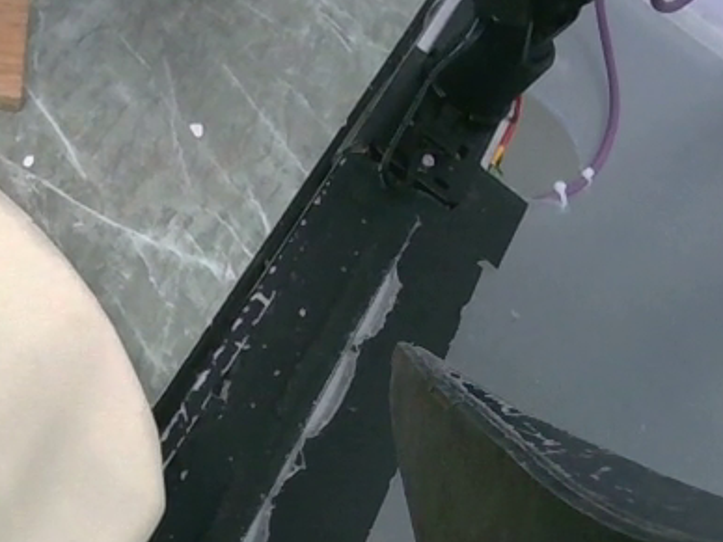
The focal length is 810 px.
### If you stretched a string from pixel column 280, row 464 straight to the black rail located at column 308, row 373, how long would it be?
Approx. 5cm

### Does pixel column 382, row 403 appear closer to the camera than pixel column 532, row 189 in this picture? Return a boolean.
True

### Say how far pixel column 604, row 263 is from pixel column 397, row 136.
Approx. 17cm

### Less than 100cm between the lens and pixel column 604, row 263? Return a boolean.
True

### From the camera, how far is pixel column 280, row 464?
Approx. 41cm

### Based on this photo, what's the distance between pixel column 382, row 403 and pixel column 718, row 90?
Approx. 48cm

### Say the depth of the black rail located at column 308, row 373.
Approx. 44cm

